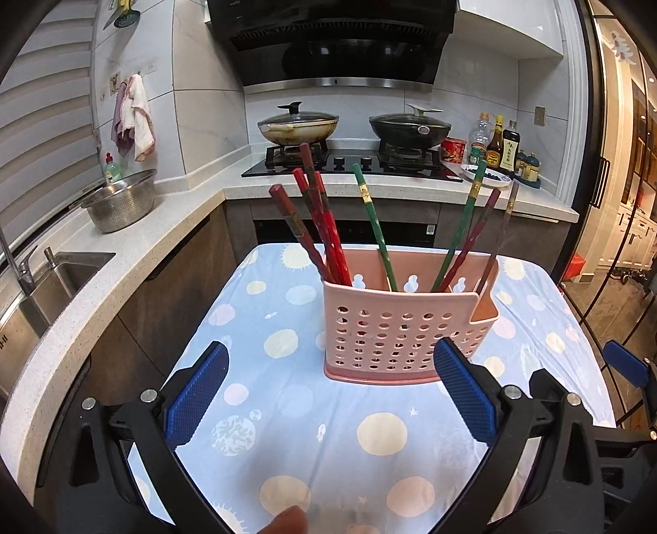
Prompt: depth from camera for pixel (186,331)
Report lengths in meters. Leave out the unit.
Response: 0.578

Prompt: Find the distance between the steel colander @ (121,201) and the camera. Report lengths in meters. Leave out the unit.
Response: 0.485

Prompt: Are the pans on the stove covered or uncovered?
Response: Both pans are covered with lids.

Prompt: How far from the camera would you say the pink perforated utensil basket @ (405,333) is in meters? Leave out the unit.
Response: 0.218

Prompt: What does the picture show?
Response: A kitchen seen through a wide-angle lens, with a pink basket of chopsticks on a covered table and black gripper jaws with blue pads in front.

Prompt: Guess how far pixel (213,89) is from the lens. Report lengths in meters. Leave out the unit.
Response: 0.742

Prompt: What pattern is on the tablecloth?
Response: Scattered pale dots on light blue

